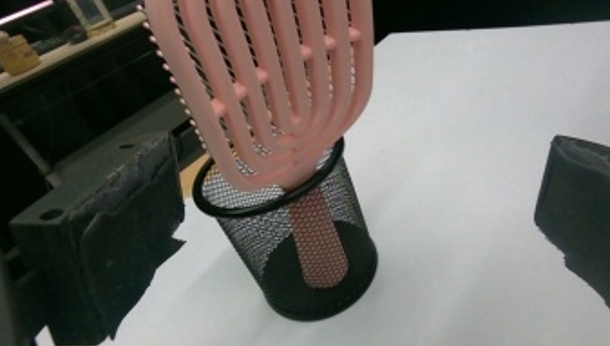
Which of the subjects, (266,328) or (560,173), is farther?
(266,328)

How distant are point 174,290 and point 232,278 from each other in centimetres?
5.0

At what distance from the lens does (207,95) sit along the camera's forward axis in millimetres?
128

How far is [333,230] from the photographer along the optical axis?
0.748 ft

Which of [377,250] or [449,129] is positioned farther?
[449,129]

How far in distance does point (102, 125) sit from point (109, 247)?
1.717m

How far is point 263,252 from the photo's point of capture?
0.744 feet

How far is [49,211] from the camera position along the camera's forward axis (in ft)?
0.218

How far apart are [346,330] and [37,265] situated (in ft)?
0.654

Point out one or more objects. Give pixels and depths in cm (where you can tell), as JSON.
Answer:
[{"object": "pink hairbrush", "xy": [265, 67], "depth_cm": 13.7}, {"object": "black mesh cup", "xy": [295, 243]}]

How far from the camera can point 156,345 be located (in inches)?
11.02

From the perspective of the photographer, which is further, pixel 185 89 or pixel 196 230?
pixel 196 230

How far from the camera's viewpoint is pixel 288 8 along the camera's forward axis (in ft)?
0.425

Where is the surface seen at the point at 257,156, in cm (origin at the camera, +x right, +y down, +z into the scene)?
(-1.8, -0.7, 15.7)

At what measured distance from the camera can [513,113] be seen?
1.141ft

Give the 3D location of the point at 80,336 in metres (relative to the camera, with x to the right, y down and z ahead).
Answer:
(-0.038, 0.028, 0.069)

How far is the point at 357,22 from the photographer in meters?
0.147

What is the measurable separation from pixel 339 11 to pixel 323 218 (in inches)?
4.46
